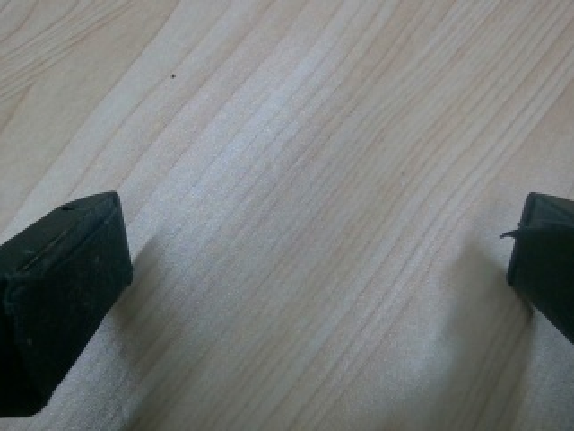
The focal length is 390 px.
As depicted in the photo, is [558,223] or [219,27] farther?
[219,27]

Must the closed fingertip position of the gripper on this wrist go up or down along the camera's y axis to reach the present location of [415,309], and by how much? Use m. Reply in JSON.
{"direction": "down", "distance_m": 0.020}

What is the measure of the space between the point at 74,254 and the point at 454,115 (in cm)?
10.4

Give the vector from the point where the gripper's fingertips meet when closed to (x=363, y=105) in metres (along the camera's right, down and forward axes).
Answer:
(0.011, -0.035, 0.004)

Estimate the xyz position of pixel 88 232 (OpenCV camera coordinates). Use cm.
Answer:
(-3.6, 0.3, 7.1)

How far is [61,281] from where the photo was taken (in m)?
0.063

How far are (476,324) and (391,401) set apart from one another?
0.027 meters

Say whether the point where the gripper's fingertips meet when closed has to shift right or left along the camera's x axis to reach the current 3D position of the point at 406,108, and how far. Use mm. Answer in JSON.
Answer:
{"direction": "right", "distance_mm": 24}

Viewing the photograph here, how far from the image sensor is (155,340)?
0.293 ft

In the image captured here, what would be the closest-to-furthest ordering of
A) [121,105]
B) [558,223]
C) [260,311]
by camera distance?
[558,223], [260,311], [121,105]

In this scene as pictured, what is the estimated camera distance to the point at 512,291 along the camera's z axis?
0.307 ft

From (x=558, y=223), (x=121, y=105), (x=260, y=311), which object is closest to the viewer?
(x=558, y=223)

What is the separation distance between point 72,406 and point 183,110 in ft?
0.262

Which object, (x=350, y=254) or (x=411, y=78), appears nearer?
(x=350, y=254)

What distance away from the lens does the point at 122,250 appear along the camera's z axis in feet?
0.271

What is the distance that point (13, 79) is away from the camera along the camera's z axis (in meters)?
0.119

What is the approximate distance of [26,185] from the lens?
0.105m

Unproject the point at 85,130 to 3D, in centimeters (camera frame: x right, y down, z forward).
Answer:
(-5.8, -2.4, 11.2)

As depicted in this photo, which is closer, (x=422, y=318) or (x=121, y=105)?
(x=422, y=318)

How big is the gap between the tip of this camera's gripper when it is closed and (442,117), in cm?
4.6

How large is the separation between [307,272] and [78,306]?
50 millimetres

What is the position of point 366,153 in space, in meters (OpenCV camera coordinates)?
(0.022, -0.017, 0.108)

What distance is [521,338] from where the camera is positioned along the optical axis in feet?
0.292

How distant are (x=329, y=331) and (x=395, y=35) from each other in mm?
96

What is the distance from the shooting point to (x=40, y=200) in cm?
10.3

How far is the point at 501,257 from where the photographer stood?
3.81 inches
